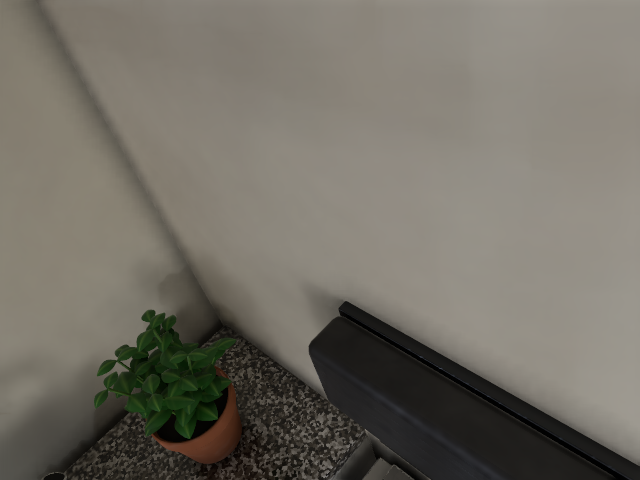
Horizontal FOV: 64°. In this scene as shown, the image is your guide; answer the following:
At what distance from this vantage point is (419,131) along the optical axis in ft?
0.87

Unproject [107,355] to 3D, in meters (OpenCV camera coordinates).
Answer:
(-0.312, 0.169, 0.749)

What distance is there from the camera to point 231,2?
306 mm

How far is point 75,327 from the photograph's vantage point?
69.5 cm

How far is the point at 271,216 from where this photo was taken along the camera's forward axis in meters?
0.46

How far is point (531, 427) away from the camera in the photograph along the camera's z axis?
356 mm

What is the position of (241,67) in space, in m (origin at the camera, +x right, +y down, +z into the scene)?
(-0.053, -0.116, 0.343)

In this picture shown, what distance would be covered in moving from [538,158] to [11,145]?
55.3cm

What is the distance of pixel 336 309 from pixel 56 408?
18.76 inches

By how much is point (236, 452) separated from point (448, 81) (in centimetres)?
61.2

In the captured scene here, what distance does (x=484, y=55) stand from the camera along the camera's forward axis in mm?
212

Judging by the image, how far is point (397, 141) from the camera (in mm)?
283

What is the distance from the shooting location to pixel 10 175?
22.44 inches

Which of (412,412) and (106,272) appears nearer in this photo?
(412,412)

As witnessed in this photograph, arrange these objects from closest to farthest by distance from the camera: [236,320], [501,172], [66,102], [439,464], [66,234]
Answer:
1. [501,172]
2. [439,464]
3. [66,102]
4. [66,234]
5. [236,320]

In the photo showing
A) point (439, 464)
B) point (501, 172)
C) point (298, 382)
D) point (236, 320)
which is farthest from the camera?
point (236, 320)

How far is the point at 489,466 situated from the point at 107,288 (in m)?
0.56

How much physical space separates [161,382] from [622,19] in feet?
1.95

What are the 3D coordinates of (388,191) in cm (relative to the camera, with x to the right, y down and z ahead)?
(4.3, -3.0, 31.8)

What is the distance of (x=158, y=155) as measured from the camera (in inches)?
22.47

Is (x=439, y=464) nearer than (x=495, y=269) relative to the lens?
No

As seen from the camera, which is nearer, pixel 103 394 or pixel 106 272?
pixel 103 394

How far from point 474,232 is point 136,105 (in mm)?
384
